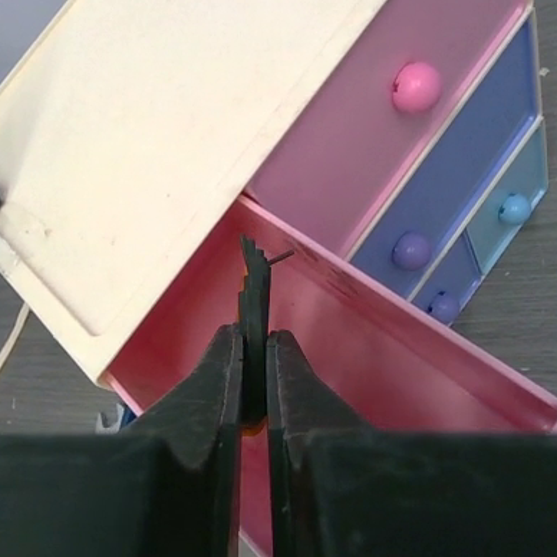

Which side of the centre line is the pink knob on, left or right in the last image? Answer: Right.
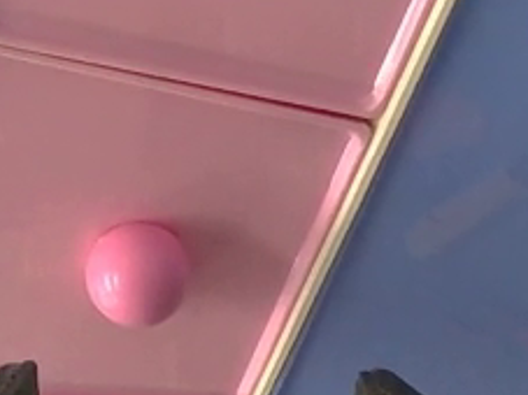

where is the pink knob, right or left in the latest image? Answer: Left.
